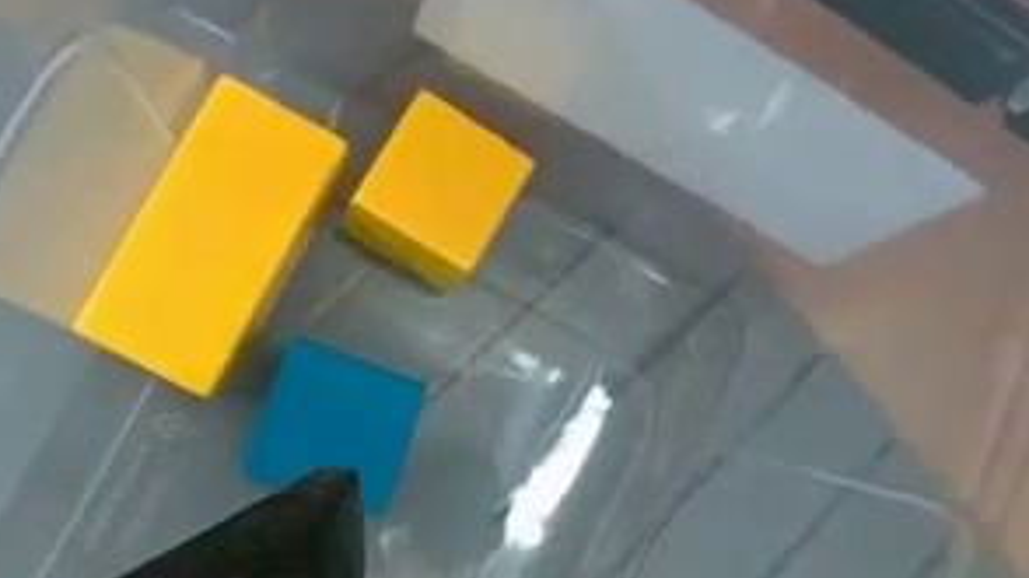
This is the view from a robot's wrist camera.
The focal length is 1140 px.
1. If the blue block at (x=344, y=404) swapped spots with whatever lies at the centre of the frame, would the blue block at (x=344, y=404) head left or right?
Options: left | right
right
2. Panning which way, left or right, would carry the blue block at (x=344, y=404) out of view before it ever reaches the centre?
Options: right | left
right
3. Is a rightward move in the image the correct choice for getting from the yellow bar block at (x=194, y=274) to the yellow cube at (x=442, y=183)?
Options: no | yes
yes
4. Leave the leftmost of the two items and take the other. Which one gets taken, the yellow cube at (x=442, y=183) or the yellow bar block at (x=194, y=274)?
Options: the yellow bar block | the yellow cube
the yellow cube
